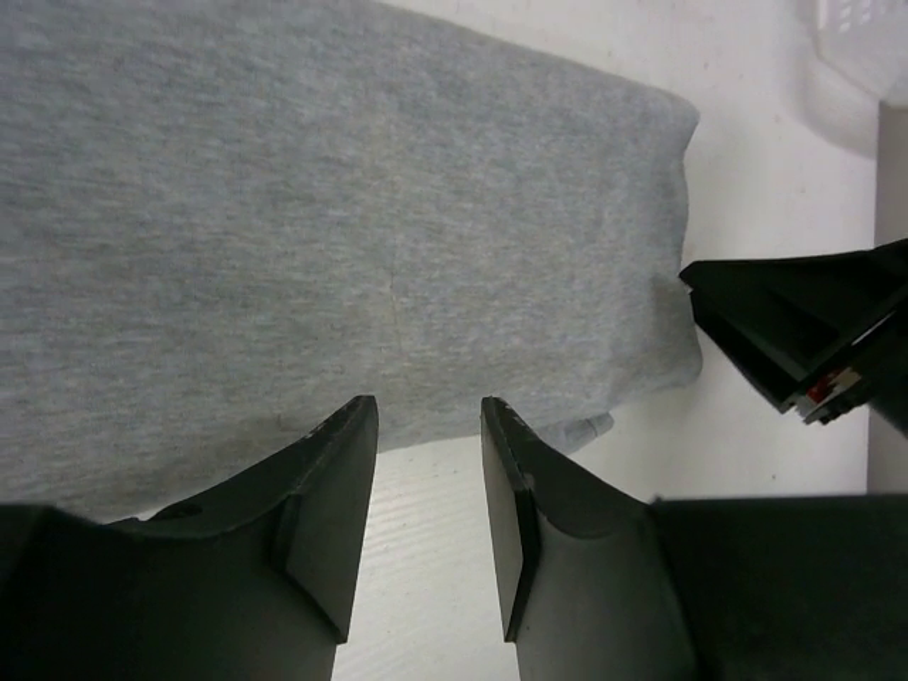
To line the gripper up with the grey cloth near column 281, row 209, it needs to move 4.9cm left.
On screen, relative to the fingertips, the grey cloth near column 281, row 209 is higher.
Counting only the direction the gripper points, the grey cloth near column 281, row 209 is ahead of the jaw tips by 7.0cm.
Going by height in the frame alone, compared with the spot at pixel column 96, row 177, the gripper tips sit lower.
